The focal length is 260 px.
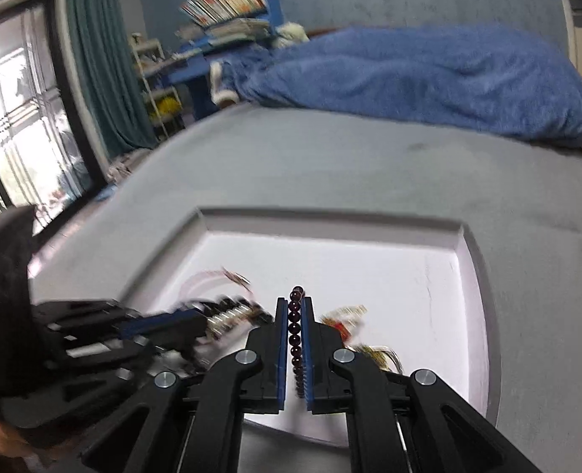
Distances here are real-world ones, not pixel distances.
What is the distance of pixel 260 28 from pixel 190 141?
0.916 meters

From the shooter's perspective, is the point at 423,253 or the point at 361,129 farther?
the point at 361,129

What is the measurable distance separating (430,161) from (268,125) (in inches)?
18.83

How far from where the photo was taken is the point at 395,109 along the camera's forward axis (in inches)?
25.99

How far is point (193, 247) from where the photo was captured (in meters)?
0.287

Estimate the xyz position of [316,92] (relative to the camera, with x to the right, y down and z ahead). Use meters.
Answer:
(0.085, -0.477, 0.762)

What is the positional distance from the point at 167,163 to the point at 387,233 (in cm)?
52.1

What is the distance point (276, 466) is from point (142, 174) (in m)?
0.615

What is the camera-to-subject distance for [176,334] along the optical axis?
0.141 m

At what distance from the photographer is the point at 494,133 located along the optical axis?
0.509 m

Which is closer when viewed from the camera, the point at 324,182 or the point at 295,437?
the point at 295,437

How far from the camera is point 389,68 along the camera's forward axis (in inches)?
24.84

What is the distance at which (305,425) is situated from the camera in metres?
0.132

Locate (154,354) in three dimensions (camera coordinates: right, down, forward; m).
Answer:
(-0.080, 0.068, 0.124)

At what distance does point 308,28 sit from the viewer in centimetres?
122.0

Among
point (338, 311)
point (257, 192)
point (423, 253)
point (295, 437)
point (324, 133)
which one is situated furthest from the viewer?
point (324, 133)

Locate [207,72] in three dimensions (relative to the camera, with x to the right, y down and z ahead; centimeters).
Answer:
(-47.8, -94.4, 121.6)

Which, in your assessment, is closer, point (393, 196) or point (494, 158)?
point (393, 196)

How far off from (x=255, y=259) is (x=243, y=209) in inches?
2.14

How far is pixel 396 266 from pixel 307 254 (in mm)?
87

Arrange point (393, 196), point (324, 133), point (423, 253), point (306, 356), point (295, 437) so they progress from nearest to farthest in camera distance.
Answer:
1. point (306, 356)
2. point (295, 437)
3. point (423, 253)
4. point (393, 196)
5. point (324, 133)

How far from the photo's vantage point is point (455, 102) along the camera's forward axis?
22.00 inches

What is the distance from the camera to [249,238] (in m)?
0.286
